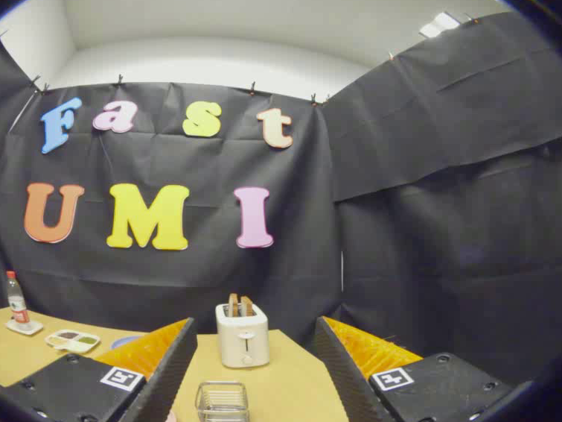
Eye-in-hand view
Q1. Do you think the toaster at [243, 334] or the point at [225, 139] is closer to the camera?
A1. toaster at [243, 334]

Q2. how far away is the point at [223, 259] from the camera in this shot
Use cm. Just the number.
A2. 99

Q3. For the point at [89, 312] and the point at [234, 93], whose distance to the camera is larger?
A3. point at [234, 93]

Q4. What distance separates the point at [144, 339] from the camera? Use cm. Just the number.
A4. 10

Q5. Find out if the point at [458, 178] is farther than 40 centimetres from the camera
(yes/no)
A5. Yes.

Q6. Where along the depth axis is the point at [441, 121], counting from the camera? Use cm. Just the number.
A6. 69

